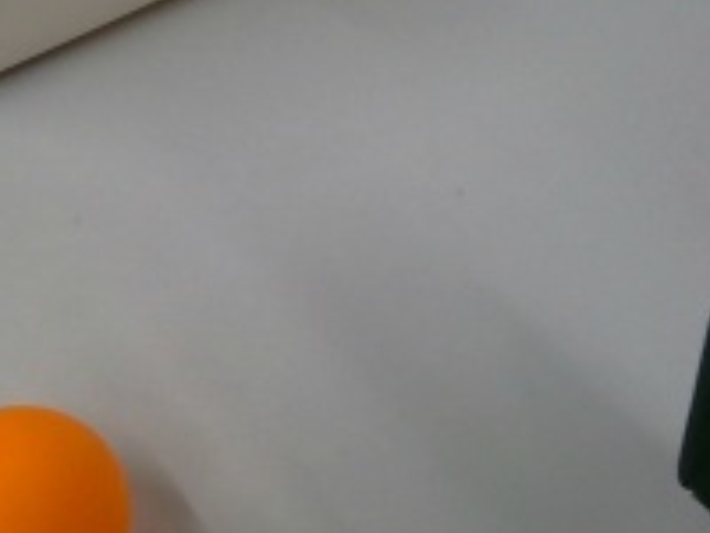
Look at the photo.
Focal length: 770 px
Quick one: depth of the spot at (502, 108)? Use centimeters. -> 23.9cm
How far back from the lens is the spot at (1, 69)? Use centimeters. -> 23.8cm
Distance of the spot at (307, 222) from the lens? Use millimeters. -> 208mm
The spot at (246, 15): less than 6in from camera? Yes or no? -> no
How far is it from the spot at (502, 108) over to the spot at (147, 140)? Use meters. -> 0.106m
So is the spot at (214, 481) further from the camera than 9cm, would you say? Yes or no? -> yes
